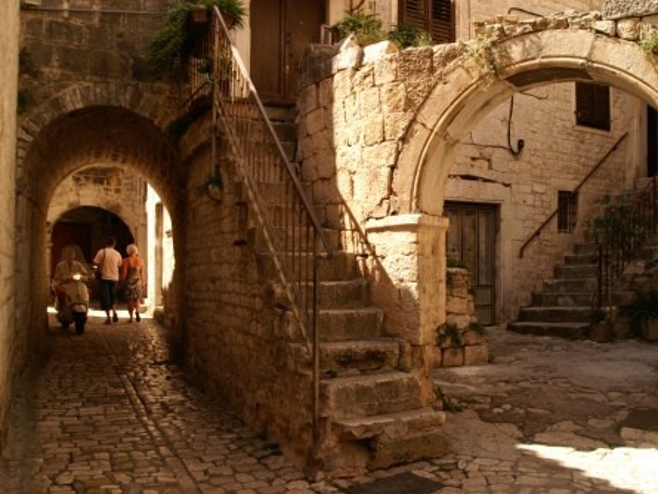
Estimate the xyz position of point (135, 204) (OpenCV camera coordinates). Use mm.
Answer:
(-5370, -1167, 17804)

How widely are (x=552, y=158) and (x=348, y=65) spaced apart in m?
7.15

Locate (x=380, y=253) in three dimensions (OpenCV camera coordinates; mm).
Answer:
(466, 60, 5633)

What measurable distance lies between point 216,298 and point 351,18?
4.19m

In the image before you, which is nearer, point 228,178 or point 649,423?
point 649,423

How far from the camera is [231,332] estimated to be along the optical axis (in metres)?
6.32

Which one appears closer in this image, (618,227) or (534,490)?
(534,490)

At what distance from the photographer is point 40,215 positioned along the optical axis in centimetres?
1049

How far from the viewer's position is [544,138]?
11.8 metres

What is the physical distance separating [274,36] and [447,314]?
15.8 ft

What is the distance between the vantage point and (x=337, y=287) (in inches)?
218

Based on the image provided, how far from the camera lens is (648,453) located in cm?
456

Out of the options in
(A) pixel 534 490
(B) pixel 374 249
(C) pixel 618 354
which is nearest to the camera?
(A) pixel 534 490

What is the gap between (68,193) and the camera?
55.7 ft

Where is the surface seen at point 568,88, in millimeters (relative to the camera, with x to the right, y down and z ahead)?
(4726, -3135, 12278)

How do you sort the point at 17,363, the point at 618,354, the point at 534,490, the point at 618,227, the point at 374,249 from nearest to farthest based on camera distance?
the point at 534,490, the point at 374,249, the point at 17,363, the point at 618,354, the point at 618,227

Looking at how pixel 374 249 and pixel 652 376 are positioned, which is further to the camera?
pixel 652 376

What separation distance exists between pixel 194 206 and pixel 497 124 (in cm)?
594

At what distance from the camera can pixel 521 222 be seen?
37.5 feet

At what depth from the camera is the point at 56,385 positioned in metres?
7.42

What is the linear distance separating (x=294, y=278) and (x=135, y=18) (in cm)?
484

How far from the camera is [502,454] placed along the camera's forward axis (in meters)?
4.64

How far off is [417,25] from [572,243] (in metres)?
5.13
